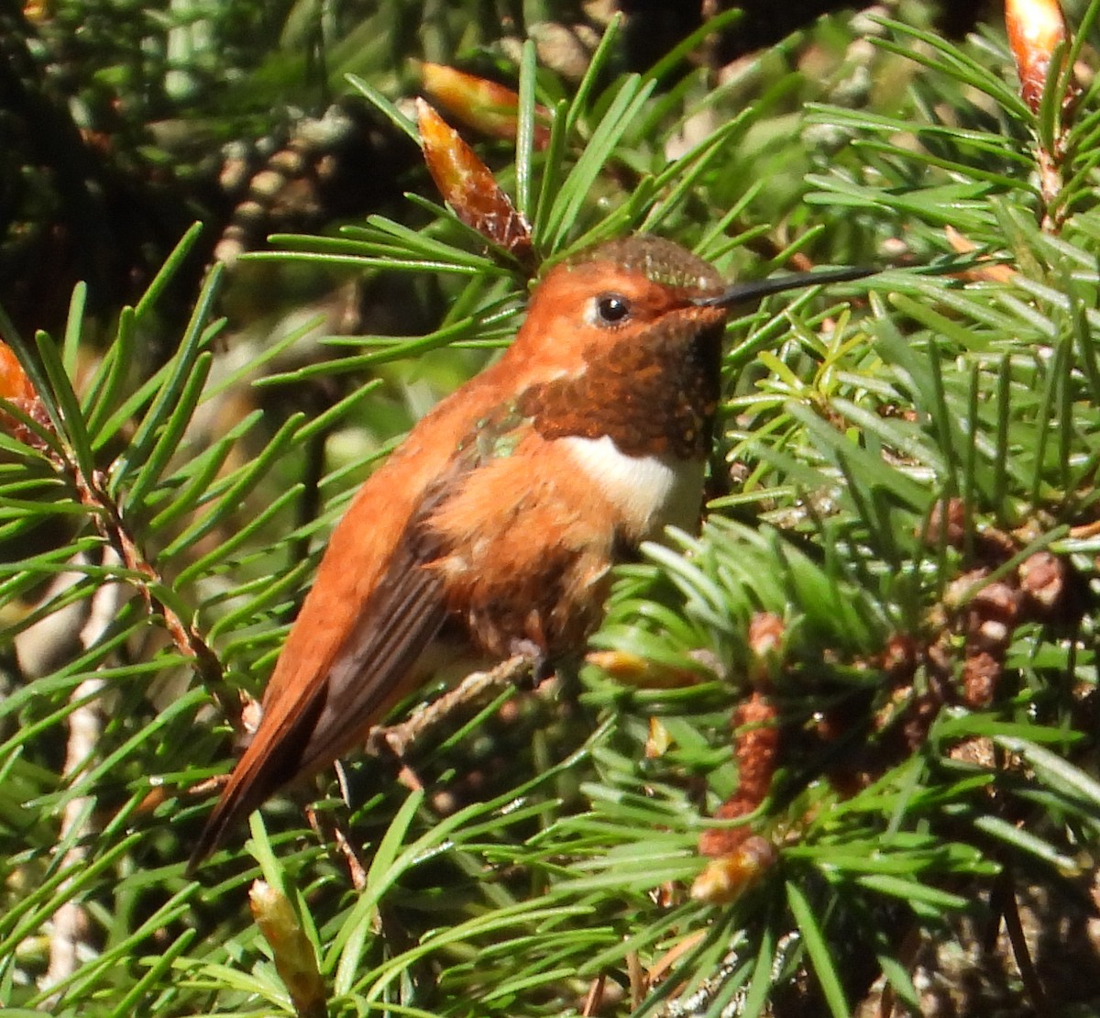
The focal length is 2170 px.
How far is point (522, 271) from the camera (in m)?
0.180
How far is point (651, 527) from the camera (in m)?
0.184
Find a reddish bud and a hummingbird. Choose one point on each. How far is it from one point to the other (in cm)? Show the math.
Reddish bud: at (471, 185), depth ≈ 16.9 cm
Hummingbird: at (510, 504), depth ≈ 19.4 cm
Difference in the image plane ≈ 2.5 cm
Depth difference = 19.4 - 16.9 = 2.5 cm
Distance = √(difference in the image plane² + depth difference²) = √(2.5² + 2.5²) = 3.5 cm
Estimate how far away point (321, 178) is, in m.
0.229
